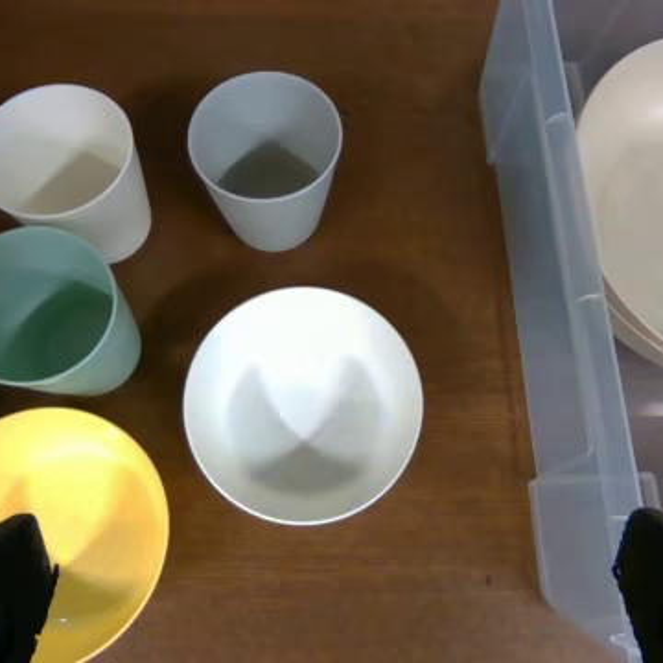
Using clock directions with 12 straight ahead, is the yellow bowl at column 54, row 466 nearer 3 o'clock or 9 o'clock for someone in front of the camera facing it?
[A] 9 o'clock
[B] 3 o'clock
B
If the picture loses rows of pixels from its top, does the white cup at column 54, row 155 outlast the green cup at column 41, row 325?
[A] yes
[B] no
B
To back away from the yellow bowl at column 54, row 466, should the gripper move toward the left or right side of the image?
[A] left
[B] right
B
